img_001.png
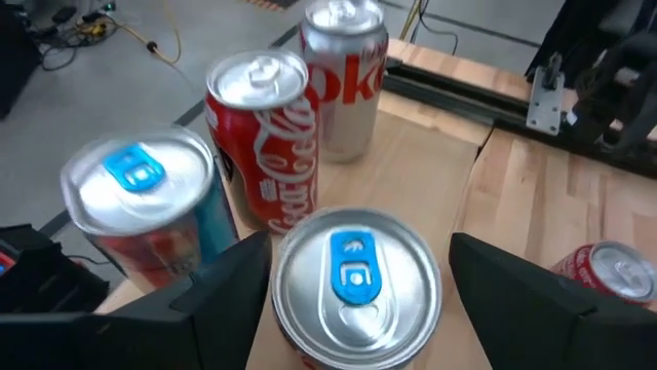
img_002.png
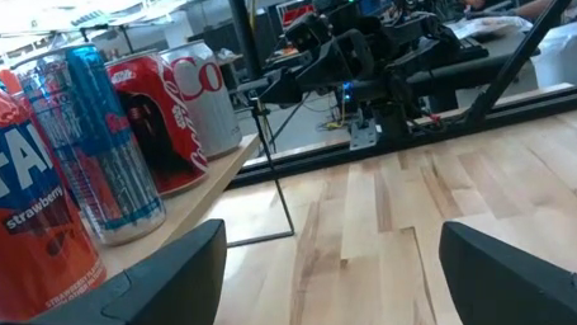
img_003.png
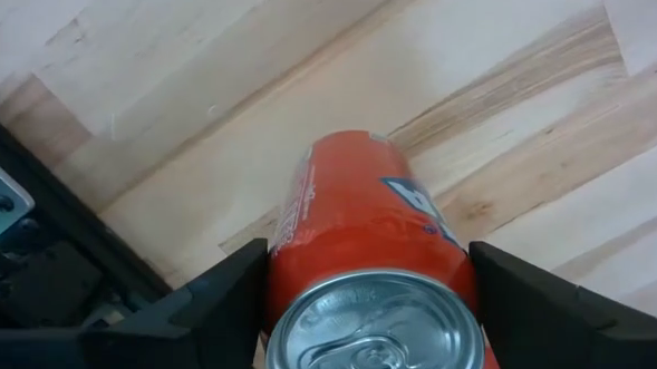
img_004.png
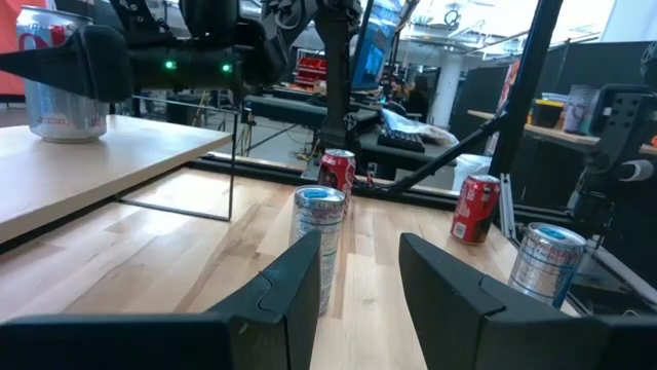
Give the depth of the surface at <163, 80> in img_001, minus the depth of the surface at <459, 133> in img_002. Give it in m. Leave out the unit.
1.30

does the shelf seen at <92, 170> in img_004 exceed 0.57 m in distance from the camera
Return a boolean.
false

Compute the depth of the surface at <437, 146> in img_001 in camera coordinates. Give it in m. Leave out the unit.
0.33

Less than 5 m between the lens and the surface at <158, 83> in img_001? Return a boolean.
true

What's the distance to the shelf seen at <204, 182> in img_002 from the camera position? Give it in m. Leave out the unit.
0.39

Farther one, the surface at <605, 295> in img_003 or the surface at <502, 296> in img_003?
surface at <605, 295> in img_003

